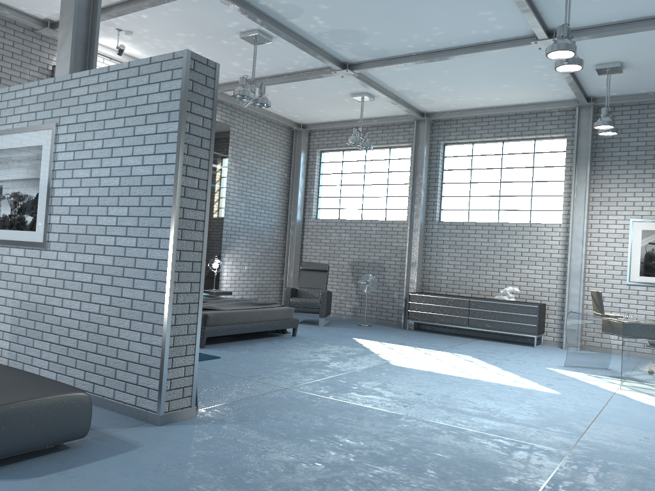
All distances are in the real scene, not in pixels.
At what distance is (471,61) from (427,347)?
4.04 m

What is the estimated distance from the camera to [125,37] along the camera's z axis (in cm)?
773

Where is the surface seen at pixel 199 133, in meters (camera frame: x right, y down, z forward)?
(-0.88, -0.77, 3.91)

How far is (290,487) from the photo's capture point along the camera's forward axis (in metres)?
2.87

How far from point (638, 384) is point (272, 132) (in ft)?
26.5

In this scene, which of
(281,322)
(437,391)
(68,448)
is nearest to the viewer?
(68,448)

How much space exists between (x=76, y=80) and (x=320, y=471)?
3.47m

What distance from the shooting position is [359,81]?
28.1 feet

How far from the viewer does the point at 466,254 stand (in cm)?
1017

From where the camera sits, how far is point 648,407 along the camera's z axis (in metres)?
5.23

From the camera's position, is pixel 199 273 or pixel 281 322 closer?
pixel 199 273

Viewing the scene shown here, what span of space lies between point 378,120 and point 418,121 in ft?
2.84

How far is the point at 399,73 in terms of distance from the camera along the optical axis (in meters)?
8.45

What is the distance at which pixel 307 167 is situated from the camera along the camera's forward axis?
1220 cm

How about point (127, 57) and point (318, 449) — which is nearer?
point (318, 449)

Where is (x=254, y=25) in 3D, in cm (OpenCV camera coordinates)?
(-90, -273, 704)

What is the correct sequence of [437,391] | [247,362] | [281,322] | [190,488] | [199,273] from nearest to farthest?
[190,488]
[199,273]
[437,391]
[247,362]
[281,322]

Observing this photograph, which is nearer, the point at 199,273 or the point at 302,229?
the point at 199,273

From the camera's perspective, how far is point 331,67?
8.02 metres

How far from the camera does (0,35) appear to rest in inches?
279

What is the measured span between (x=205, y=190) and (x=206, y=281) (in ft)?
20.6

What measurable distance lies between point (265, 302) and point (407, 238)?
341 cm

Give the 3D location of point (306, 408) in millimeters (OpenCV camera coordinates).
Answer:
(-166, 1263, 4385)
